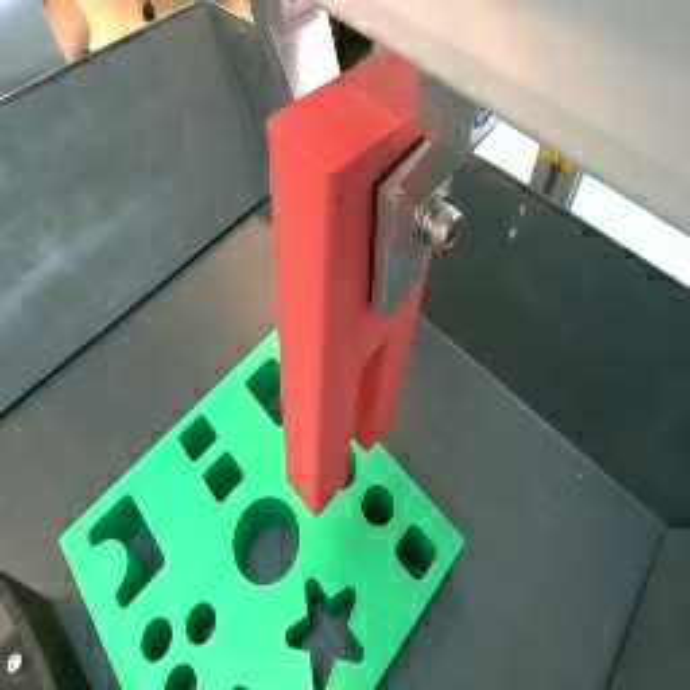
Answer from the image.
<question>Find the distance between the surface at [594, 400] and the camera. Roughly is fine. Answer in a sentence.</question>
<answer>The surface at [594, 400] sits about 386 millimetres away.</answer>
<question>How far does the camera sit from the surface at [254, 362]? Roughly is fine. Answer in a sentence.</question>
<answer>I'd say 406 millimetres.</answer>
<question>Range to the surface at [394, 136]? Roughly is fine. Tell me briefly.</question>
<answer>Approximately 107 millimetres.</answer>
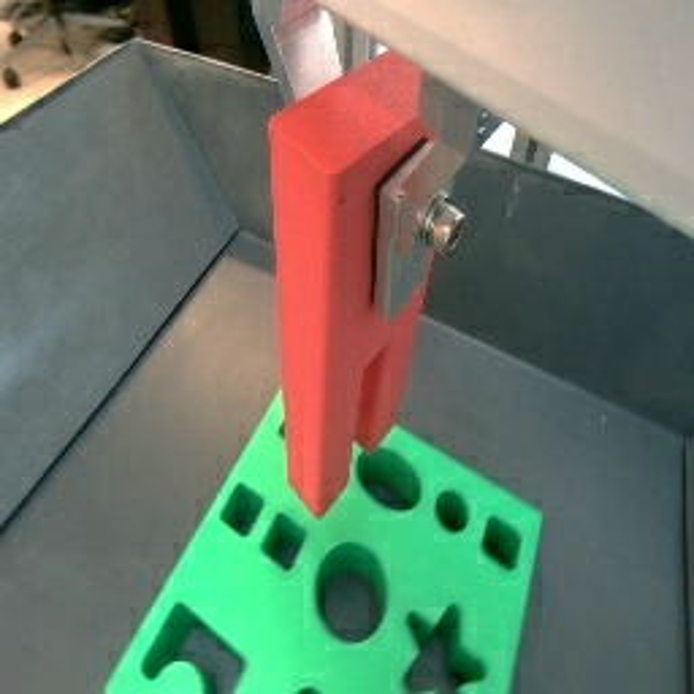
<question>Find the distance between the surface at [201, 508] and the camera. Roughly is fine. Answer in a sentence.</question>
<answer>The surface at [201, 508] sits about 377 millimetres away.</answer>
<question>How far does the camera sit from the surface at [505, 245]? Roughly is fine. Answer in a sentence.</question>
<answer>I'd say 424 millimetres.</answer>
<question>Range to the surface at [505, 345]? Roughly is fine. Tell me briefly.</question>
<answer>Approximately 464 millimetres.</answer>
